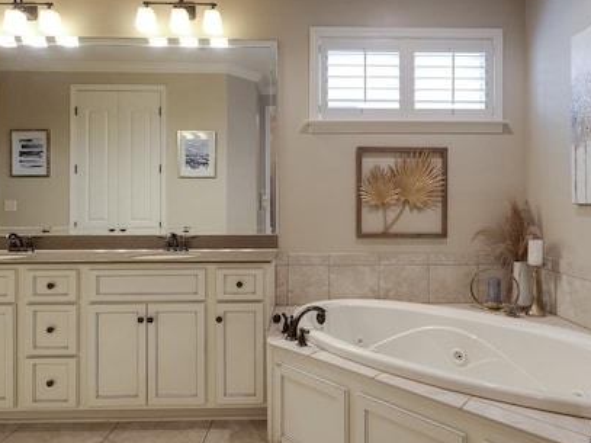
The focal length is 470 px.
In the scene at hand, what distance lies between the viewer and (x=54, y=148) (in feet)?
9.81

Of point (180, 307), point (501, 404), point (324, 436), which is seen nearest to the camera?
point (501, 404)

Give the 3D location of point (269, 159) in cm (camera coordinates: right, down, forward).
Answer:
(-16, -40, 295)

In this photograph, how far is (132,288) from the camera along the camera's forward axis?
2.59 metres

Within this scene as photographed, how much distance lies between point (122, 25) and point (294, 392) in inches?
95.8

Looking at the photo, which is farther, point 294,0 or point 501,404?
point 294,0

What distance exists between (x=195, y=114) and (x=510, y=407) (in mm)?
2378

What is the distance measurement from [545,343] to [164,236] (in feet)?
7.29

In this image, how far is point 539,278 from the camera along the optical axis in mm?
2683

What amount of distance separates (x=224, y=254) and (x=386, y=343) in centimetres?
105

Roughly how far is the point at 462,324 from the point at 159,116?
86.6 inches

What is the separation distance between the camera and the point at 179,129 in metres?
2.98

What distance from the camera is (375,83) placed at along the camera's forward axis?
2918 mm

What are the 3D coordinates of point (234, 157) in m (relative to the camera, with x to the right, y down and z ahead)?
(-0.38, -0.41, 2.97)

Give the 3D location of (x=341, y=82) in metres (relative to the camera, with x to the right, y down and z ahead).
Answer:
(0.30, -0.89, 2.93)

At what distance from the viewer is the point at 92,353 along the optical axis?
102 inches

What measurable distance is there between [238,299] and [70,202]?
1.30m

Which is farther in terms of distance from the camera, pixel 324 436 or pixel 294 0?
pixel 294 0

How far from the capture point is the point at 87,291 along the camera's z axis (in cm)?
260

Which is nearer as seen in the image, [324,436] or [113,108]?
[324,436]

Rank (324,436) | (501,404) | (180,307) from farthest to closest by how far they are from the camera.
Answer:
(180,307)
(324,436)
(501,404)

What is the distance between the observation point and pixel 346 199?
295 centimetres

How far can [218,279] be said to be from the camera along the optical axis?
2.59m
